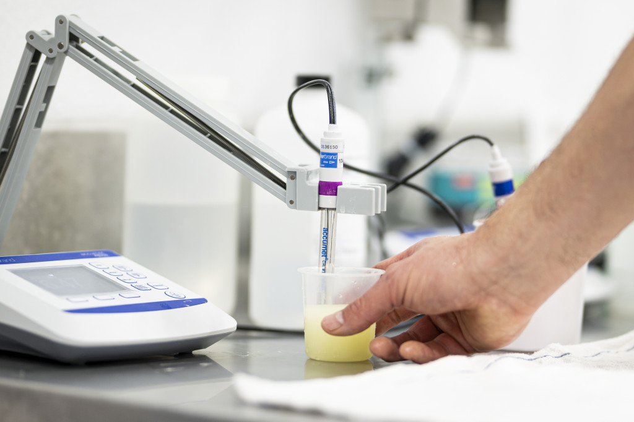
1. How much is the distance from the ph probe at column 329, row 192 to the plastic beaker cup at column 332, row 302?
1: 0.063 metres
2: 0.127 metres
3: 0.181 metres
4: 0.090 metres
4
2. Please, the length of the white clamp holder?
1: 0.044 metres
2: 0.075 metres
2
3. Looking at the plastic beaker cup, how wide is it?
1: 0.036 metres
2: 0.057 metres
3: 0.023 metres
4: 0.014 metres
2
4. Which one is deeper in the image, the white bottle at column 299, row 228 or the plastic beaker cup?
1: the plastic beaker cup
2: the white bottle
2
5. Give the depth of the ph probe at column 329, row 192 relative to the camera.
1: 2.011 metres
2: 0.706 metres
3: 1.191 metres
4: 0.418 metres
2
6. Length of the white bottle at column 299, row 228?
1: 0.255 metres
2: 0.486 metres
1
